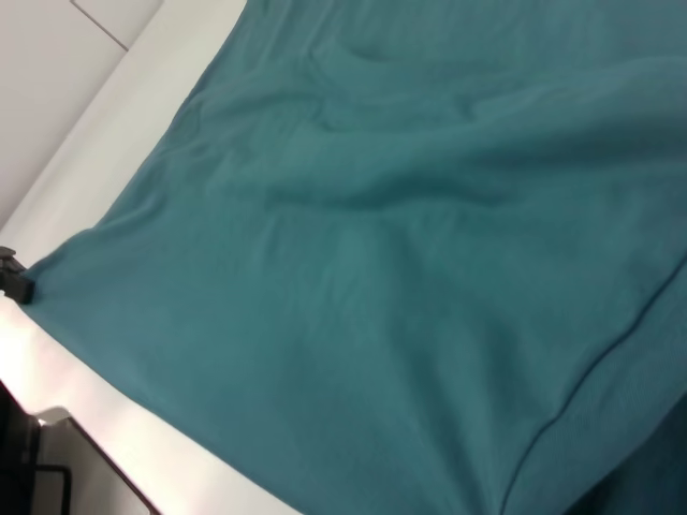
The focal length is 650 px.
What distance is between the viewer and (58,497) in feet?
2.49

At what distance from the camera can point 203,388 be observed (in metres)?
0.37

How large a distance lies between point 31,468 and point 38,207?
1.032 ft

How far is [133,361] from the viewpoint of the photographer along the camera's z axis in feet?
1.43

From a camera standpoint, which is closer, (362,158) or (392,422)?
(392,422)

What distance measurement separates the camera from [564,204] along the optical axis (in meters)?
0.28

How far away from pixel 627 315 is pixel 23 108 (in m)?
0.83

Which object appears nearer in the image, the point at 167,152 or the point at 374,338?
the point at 374,338

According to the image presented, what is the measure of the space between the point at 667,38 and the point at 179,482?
12.68 inches

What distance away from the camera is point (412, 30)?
437mm

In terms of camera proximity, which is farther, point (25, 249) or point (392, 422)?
point (25, 249)

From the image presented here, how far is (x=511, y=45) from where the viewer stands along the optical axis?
363 millimetres

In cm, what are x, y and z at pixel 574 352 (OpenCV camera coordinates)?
(8.2, 3.3, 23.8)

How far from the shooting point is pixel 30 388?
53.0 centimetres

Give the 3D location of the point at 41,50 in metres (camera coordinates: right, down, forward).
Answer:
(-0.397, -0.272, 0.848)

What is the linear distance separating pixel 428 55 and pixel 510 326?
0.21 metres

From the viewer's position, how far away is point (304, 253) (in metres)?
0.38

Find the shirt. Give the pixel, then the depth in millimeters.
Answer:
(408, 247), 326 millimeters
